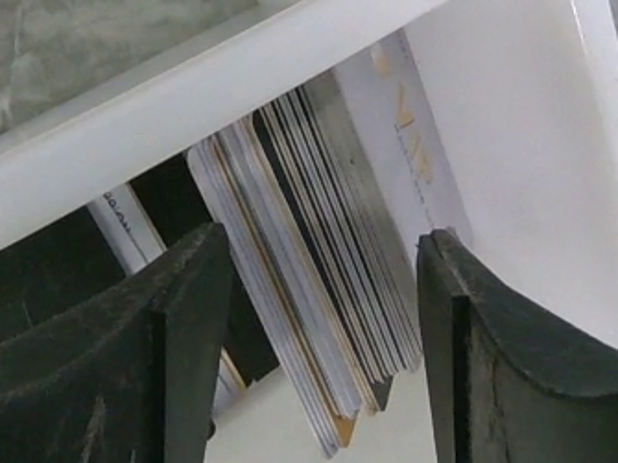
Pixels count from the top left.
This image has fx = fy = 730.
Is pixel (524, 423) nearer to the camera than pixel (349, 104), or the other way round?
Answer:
pixel (524, 423)
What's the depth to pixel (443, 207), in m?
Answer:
0.197
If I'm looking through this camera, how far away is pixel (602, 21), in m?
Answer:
0.134
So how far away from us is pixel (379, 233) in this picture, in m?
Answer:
0.188
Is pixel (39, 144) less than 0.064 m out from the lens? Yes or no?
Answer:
no
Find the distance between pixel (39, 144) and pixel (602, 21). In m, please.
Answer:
0.103
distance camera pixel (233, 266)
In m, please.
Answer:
0.159
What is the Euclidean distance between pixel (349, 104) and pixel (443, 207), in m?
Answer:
0.042
